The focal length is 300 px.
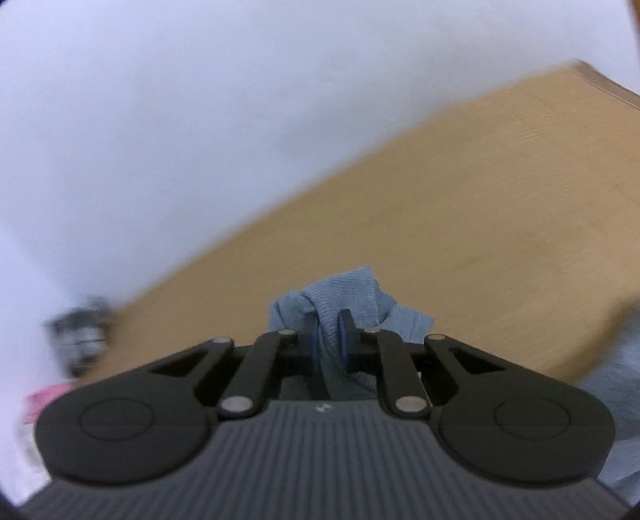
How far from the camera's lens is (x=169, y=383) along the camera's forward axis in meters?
0.064

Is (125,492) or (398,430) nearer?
(125,492)

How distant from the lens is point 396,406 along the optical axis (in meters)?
0.060

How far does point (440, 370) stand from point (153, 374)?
0.080m

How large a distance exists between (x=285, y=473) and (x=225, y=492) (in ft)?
0.037

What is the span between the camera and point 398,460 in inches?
1.77

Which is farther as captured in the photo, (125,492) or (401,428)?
(401,428)

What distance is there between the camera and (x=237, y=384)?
0.226 ft

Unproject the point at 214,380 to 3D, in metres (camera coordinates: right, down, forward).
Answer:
(-0.031, 0.029, 0.075)

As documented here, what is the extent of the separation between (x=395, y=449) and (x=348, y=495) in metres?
0.014

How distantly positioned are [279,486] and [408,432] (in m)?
0.027

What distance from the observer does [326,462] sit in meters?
0.045

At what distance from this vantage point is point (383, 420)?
5.6cm

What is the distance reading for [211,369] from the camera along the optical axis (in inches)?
2.96

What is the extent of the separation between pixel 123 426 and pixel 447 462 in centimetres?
6.5

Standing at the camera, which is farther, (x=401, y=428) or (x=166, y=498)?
(x=401, y=428)

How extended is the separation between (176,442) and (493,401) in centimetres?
6.9

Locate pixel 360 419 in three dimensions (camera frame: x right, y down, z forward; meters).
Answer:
(0.007, 0.029, 0.057)

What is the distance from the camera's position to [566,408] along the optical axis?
0.048 meters

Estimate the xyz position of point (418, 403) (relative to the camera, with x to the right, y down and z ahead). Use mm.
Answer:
(21, 29, 61)

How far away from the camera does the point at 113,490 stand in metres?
0.031
